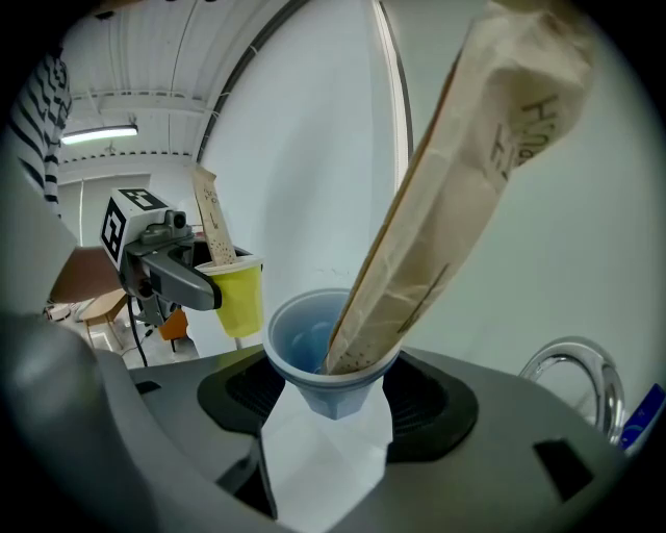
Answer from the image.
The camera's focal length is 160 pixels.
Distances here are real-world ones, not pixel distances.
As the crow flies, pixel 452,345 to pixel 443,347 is 2.2 cm.
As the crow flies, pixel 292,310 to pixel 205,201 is 16.6 cm.
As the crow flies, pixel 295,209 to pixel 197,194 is 27.2 cm.
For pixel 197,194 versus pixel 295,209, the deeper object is pixel 295,209.
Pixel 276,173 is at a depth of 44.7 cm.
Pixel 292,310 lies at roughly 9.6 cm from the camera.
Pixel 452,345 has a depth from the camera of 30.5 cm.
